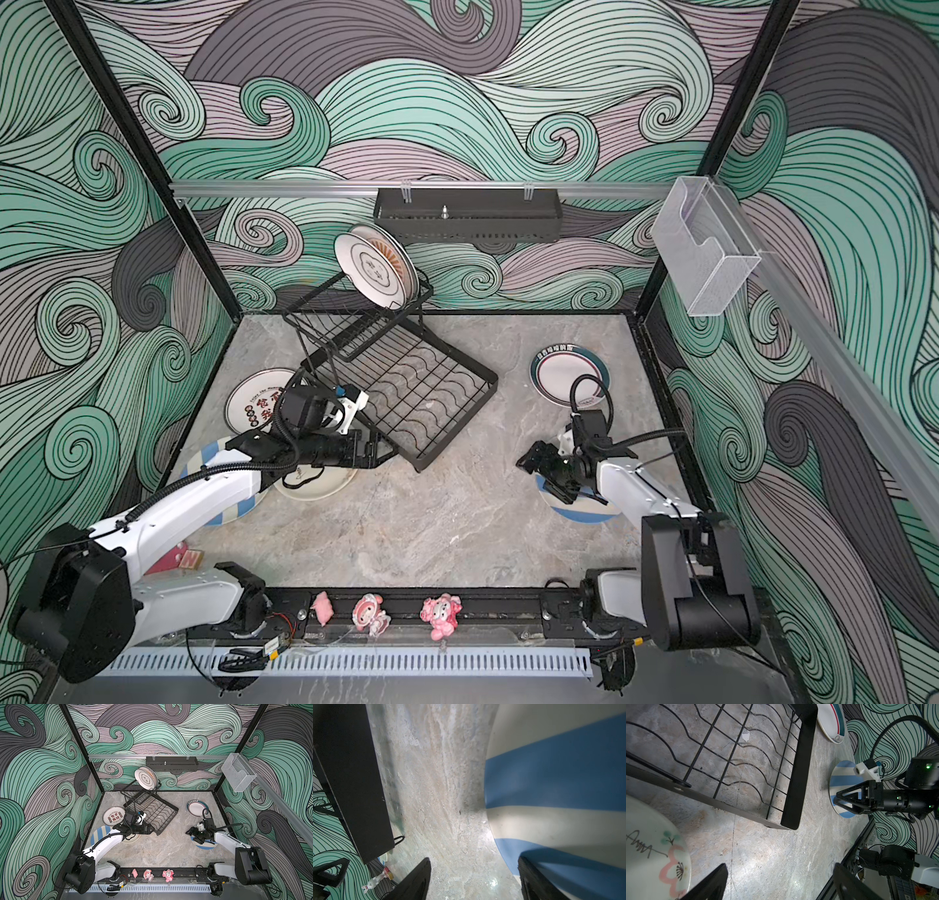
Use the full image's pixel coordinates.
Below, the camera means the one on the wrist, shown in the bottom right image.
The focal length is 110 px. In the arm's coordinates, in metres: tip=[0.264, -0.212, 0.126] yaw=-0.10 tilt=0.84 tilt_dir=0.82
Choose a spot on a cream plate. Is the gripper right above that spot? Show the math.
Cream plate: pixel (651, 839)
Going straight down, the gripper lands at: (740, 846)
Error right in the picture ≈ -0.104 m
Error up in the picture ≈ 0.020 m
Picture right, in the arm's axes = (cos(yaw), sin(yaw)) = (cos(-0.10), sin(-0.10)) = (0.995, -0.100)
Picture up, in the arm's axes = (-sin(yaw), cos(yaw)) = (0.100, 0.995)
Move = error right * picture right + error up * picture up = -0.104 * (0.995, -0.100) + 0.020 * (0.100, 0.995) = (-0.101, 0.030) m
Goal = tip + move = (0.264, -0.212) + (-0.101, 0.030) = (0.163, -0.182) m
Distance to move = sqrt((-0.101)^2 + 0.030^2) = 0.105 m
Lined up (within 0.02 m)? 0.105 >= 0.02, so no
